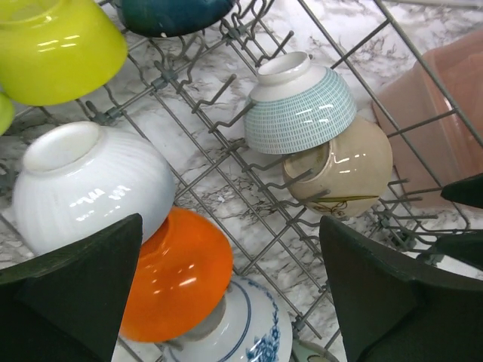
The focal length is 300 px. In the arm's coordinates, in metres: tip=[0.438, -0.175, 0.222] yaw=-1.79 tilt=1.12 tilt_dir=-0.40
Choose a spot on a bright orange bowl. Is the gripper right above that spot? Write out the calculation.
Bright orange bowl: at (185, 263)
Where the gripper would land: (195, 231)
Gap right in the image ≈ -0.008 m
Gap up in the image ≈ -0.024 m
Image right, in the arm's axes = (cos(yaw), sin(yaw)) = (cos(-1.79), sin(-1.79)) = (-0.217, -0.976)
Image up, in the arm's axes = (-sin(yaw), cos(yaw)) = (0.976, -0.217)
Move = gap right × image right + gap up × image up = -0.008 × (-0.217, -0.976) + (-0.024) × (0.976, -0.217) = (-0.022, 0.013) m
Target = tip + move = (0.438, -0.175) + (-0.022, 0.013) = (0.416, -0.162) m
Length of the move = √((-0.022)² + 0.013²) = 0.026 m
Lined up (within 0.02 m)? 0.026 ≥ 0.02, so no
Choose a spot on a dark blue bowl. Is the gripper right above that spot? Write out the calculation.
Dark blue bowl: at (148, 18)
Where the gripper would land: (195, 231)
Gap right in the image ≈ -0.049 m
Gap up in the image ≈ 0.187 m
Image right, in the arm's axes = (cos(yaw), sin(yaw)) = (cos(-1.79), sin(-1.79)) = (-0.217, -0.976)
Image up, in the arm's axes = (-sin(yaw), cos(yaw)) = (0.976, -0.217)
Move = gap right × image right + gap up × image up = -0.049 × (-0.217, -0.976) + 0.187 × (0.976, -0.217) = (0.193, 0.007) m
Target = tip + move = (0.438, -0.175) + (0.193, 0.007) = (0.631, -0.168) m
Length of the move = √(0.193² + 0.007²) = 0.193 m
Lined up (within 0.02 m)? 0.193 ≥ 0.02, so no
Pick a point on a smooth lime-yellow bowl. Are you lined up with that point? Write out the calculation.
Smooth lime-yellow bowl: at (63, 48)
Where the gripper would land: (195, 231)
Gap right in the image ≈ -0.106 m
Gap up in the image ≈ 0.133 m
Image right, in the arm's axes = (cos(yaw), sin(yaw)) = (cos(-1.79), sin(-1.79)) = (-0.217, -0.976)
Image up, in the arm's axes = (-sin(yaw), cos(yaw)) = (0.976, -0.217)
Move = gap right × image right + gap up × image up = -0.106 × (-0.217, -0.976) + 0.133 × (0.976, -0.217) = (0.153, 0.075) m
Target = tip + move = (0.438, -0.175) + (0.153, 0.075) = (0.591, -0.100) m
Length of the move = √(0.153² + 0.075²) = 0.170 m
Lined up (within 0.02 m)? 0.170 ≥ 0.02, so no
